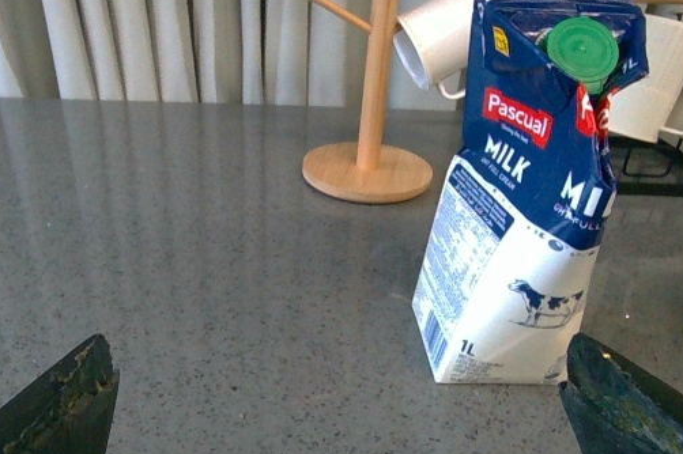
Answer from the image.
Hey, how wide's the green cap (cm)?
approx. 2.9 cm
I need to know which is nearer the camera, the wooden mug tree @ [365, 171] or the cup @ [431, 42].
the cup
What's the depth to the green cap (cm)?
approx. 21.9 cm
